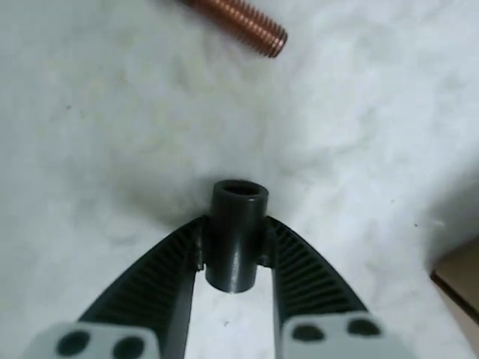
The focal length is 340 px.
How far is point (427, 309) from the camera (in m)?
0.145
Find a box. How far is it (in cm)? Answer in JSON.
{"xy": [460, 280], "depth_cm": 12.8}
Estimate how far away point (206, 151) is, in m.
0.118
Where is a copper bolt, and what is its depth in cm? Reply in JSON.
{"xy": [243, 22], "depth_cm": 9.8}
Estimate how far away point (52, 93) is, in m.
0.109
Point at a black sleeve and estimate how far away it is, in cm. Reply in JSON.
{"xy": [238, 232], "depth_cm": 11.3}
